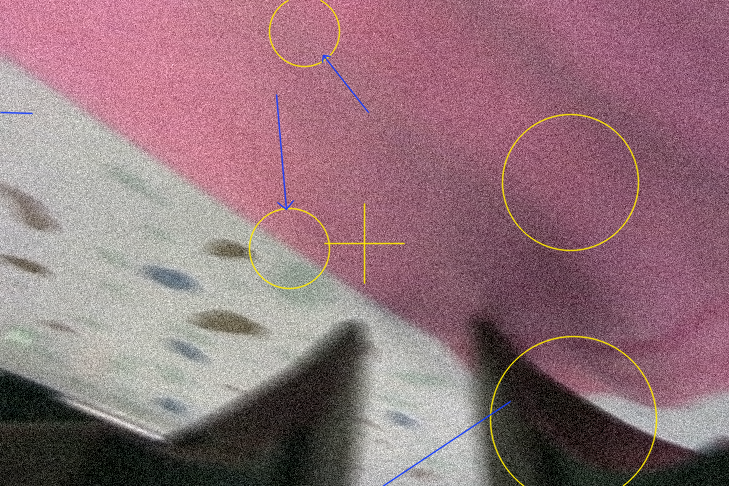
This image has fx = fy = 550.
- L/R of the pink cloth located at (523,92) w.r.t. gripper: right
